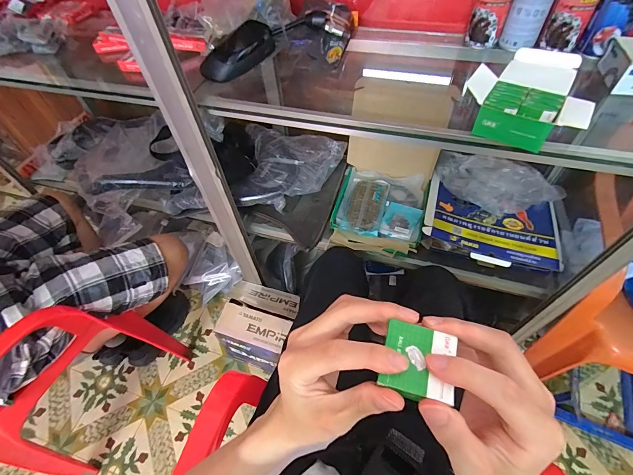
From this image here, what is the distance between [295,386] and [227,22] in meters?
0.709

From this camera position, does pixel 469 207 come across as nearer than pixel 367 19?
Yes

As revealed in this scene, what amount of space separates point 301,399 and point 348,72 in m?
0.906

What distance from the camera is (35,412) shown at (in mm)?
1023

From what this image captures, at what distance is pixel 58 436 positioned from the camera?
0.990 meters

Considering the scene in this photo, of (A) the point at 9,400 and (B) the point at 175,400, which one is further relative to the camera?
(B) the point at 175,400

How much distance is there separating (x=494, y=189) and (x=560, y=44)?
30.4cm

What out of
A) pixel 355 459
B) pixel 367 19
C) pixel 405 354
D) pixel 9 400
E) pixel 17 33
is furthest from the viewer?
pixel 367 19

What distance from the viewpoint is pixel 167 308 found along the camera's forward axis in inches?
45.52

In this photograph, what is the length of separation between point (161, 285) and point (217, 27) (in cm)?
59.8

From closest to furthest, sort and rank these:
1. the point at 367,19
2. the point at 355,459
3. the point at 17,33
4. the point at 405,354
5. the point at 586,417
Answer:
the point at 405,354
the point at 355,459
the point at 17,33
the point at 586,417
the point at 367,19

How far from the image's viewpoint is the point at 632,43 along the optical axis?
54.2cm

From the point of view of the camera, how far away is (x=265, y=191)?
2.600 ft

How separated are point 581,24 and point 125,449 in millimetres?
1490

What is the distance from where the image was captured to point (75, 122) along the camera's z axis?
3.343 feet

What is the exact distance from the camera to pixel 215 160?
65.8 centimetres

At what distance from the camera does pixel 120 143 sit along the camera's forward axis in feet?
3.242

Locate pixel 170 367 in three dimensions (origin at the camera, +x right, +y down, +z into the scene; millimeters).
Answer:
(-494, 437, 1092)

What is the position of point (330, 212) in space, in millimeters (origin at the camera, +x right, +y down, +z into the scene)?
(37, -68, 868)

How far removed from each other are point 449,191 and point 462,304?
31.0 cm

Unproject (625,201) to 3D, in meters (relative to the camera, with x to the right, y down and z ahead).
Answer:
(0.728, -0.085, 0.763)

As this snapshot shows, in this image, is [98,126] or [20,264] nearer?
[20,264]

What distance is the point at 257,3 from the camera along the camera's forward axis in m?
0.639
